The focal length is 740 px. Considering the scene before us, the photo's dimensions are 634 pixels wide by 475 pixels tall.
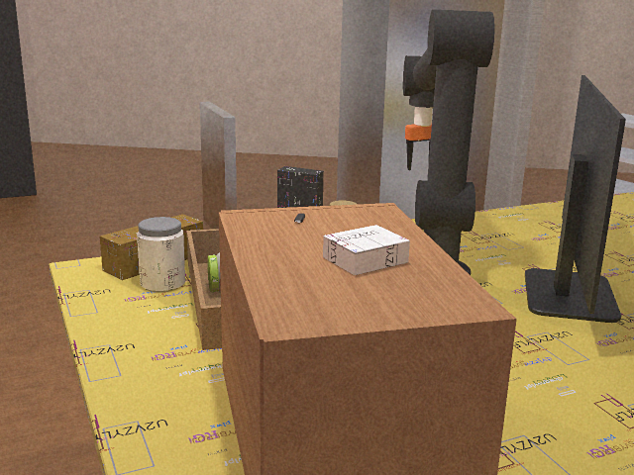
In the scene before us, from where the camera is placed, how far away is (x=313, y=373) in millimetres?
735

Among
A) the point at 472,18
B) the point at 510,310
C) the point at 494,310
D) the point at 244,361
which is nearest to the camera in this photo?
the point at 494,310

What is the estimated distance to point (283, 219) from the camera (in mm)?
1059

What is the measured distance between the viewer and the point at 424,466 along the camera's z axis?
80.6 cm

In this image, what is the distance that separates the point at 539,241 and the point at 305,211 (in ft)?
2.79

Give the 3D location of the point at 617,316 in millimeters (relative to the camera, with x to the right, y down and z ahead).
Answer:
(555, 145, 1347)

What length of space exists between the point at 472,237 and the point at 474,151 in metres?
0.98

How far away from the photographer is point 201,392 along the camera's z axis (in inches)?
43.51

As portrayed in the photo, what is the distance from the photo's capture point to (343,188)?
2.86 m

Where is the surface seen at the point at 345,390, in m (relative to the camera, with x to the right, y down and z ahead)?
(0.028, 0.154, 0.750)

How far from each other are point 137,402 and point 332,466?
0.41 metres

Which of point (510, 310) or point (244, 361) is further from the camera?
point (510, 310)

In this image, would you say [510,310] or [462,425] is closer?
[462,425]

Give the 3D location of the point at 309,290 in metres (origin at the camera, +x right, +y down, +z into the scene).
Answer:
(-0.008, 0.059, 0.827)

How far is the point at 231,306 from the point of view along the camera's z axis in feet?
3.20

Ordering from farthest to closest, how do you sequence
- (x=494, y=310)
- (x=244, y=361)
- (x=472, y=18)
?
1. (x=472, y=18)
2. (x=244, y=361)
3. (x=494, y=310)

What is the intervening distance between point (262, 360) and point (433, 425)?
0.20 meters

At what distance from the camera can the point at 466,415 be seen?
0.80 m

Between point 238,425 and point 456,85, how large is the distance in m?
0.71

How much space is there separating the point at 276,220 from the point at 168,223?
437mm

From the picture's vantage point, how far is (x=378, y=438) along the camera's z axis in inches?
30.70

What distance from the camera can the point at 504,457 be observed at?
963 millimetres

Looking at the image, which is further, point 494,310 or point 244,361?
point 244,361
